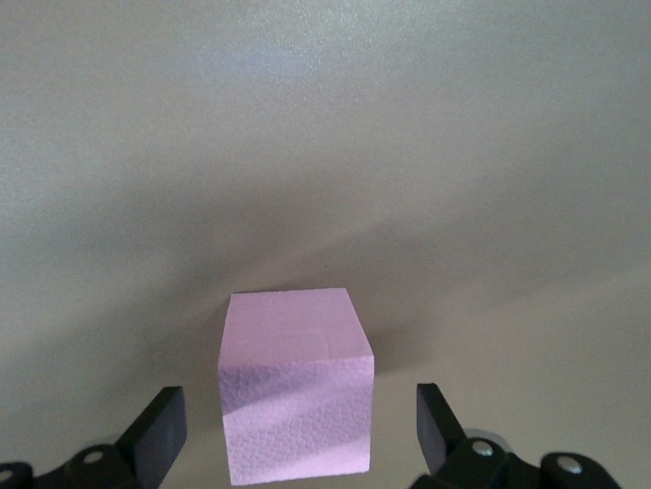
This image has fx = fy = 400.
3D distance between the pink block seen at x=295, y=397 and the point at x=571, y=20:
7.9 inches
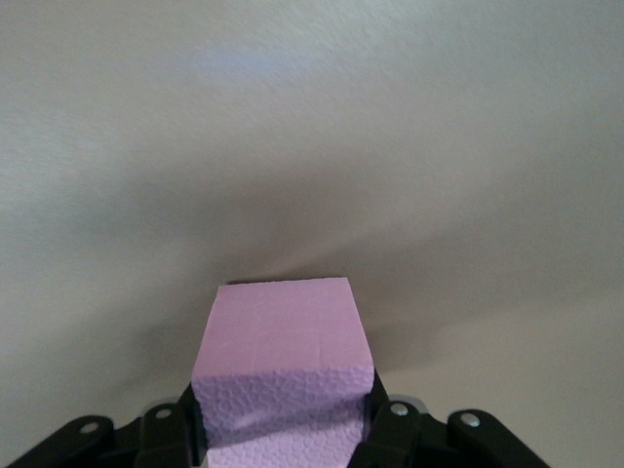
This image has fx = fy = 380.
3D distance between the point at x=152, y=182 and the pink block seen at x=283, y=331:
3.3 inches
